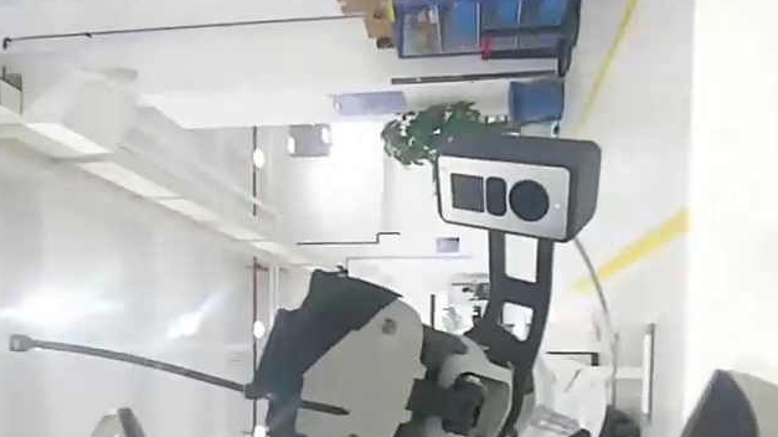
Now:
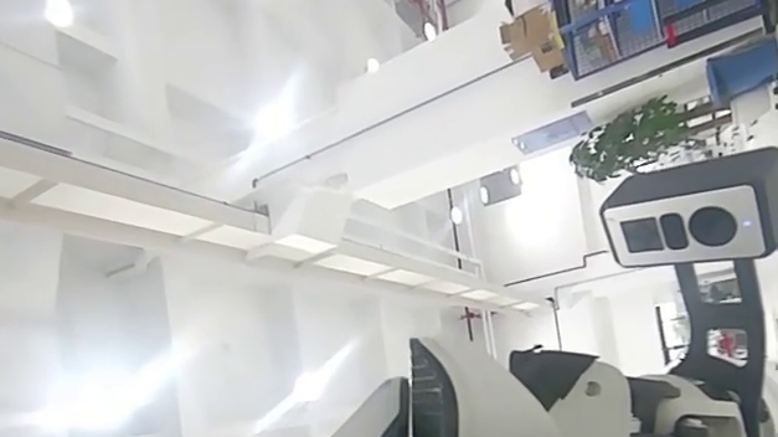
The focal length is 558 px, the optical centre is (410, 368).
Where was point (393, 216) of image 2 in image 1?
[187, 138]
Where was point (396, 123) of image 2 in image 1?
[206, 35]
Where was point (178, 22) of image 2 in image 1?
out of view
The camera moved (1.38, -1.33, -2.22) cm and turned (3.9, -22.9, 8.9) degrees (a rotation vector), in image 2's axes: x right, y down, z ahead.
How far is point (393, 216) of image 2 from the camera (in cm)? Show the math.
In image 1: (187, 138)
Lens distortion: small
With the camera's turn undone = (187, 138) rotated by (-3.9, 22.9, -8.9) degrees = (396, 215)
Shift in x = 396 − 393 = 3 px, too small to triangulate
Depth by eye ≈ 701.8 cm
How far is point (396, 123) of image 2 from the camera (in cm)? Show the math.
In image 1: (206, 35)
Lens distortion: small
With the camera's turn undone = (206, 35) rotated by (-3.9, 22.9, -8.9) degrees = (399, 122)
Shift in x = 399 − 396 = 3 px, too small to triangulate
Depth by eye ≈ 595.6 cm
